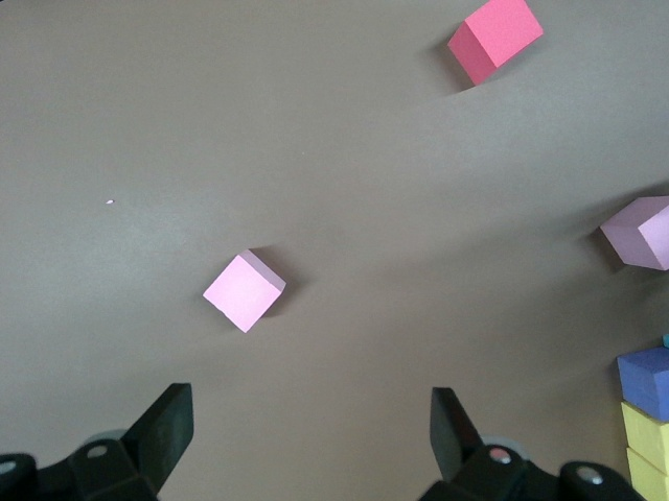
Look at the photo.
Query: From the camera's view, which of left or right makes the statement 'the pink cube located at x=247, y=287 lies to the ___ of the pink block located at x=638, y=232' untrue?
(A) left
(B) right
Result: (B) right
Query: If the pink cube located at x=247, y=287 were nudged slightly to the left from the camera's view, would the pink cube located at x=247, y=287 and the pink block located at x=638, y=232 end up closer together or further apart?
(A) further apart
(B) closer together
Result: (A) further apart
